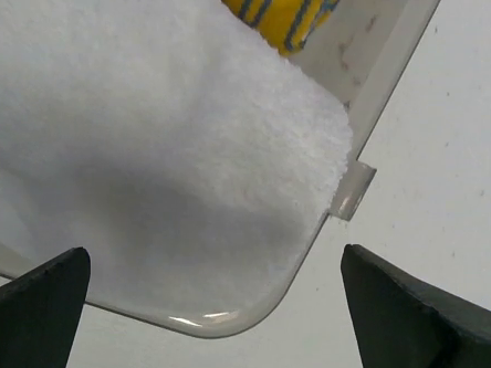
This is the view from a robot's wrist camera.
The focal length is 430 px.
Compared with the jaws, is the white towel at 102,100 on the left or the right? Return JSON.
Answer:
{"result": "left"}
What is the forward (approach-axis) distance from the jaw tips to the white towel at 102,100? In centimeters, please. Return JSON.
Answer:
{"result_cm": 4}
